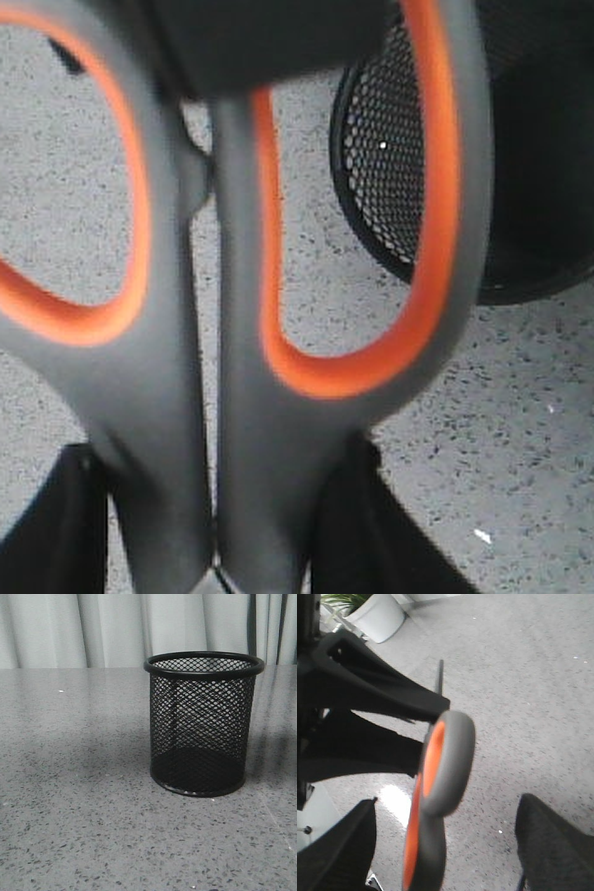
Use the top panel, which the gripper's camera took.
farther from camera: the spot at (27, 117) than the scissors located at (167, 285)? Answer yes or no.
yes
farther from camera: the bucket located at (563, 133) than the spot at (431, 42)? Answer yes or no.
yes
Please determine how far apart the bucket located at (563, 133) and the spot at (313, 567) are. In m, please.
0.235m
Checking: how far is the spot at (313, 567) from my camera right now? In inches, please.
4.3in
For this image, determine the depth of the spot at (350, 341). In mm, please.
358mm
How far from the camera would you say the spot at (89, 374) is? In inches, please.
3.8in
